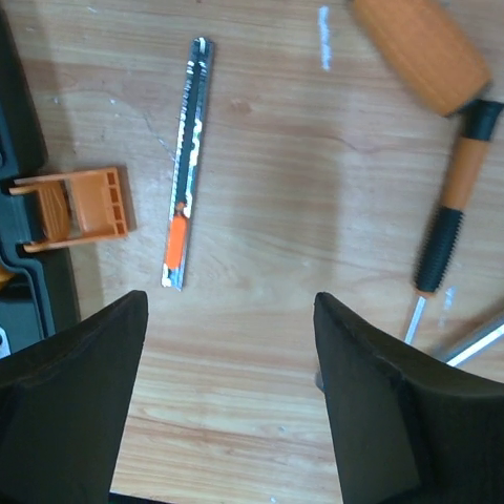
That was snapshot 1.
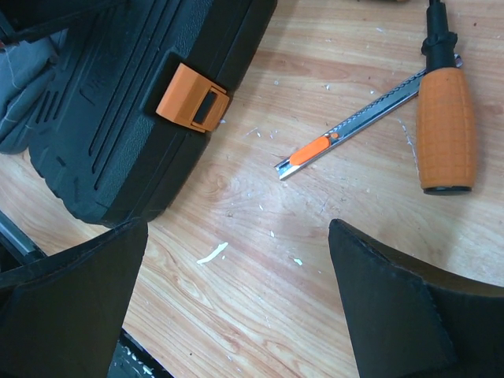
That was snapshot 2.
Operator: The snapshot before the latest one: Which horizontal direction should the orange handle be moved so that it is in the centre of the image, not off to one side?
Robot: Left
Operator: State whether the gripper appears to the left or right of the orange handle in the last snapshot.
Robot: Left
